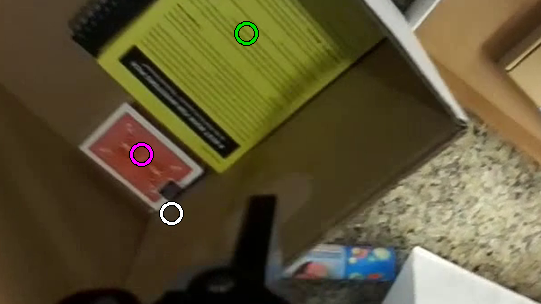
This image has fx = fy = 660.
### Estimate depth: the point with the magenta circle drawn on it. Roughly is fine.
Approximately 60 cm.

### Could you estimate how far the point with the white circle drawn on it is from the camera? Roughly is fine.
Depth: 60 cm.

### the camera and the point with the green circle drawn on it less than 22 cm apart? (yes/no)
no

